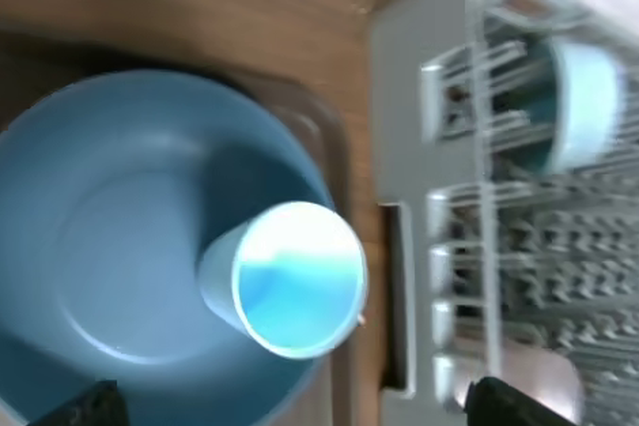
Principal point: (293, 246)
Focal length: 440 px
<question>vector from the fingertips to the light blue plastic cup, camera axes (x right, y down, z forward), in millimetres?</question>
<answer>1, -14, 173</answer>
